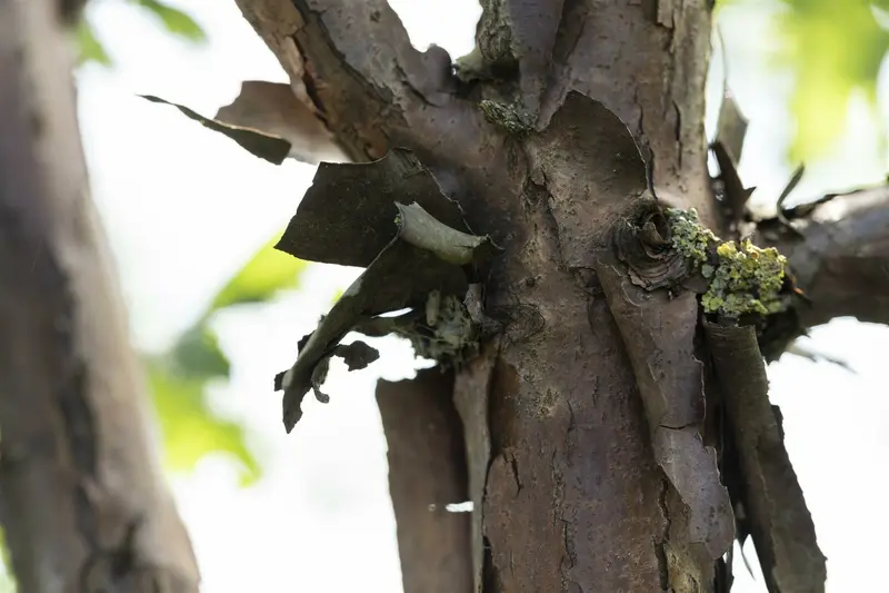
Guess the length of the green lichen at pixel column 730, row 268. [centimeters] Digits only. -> 6.7
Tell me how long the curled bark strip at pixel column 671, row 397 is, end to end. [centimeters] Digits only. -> 13.5
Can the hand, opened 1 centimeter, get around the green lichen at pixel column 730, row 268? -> nope
